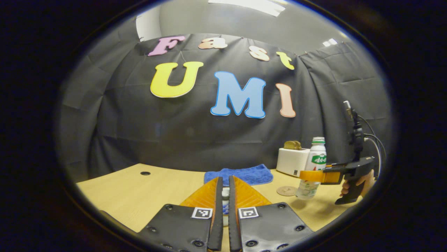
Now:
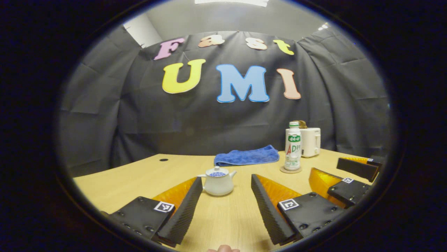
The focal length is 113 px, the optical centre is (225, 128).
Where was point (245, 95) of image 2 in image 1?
[241, 109]
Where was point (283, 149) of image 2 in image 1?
[274, 168]
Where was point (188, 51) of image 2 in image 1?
[185, 51]
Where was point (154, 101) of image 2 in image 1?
[139, 103]
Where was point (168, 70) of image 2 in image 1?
[160, 69]
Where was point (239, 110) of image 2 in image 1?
[232, 125]
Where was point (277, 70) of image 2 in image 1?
[276, 84]
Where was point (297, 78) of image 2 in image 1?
[294, 95]
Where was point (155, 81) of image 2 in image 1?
[143, 80]
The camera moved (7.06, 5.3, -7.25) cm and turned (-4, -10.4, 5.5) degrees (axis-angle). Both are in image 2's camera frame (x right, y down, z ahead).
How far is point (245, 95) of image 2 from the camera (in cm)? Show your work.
Match in image 1: (241, 109)
Lens distortion: too large to triangulate
Estimated depth: about 71.3 cm
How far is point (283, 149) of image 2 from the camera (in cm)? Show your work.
Match in image 1: (274, 168)
Lens distortion: too large to triangulate
Estimated depth: about 72.1 cm
